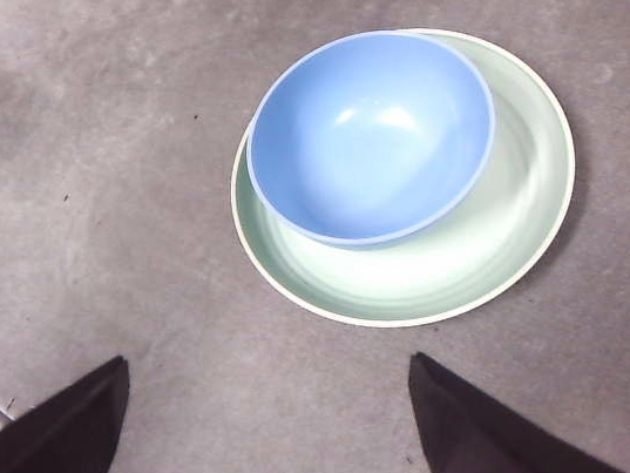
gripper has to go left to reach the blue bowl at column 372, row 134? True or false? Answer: False
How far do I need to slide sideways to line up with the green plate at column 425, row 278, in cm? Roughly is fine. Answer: right 9
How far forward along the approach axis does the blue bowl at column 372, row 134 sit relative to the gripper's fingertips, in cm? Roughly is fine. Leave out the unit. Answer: 25
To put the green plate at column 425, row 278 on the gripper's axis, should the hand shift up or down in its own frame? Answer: down
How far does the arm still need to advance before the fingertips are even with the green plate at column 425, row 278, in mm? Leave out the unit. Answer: 175
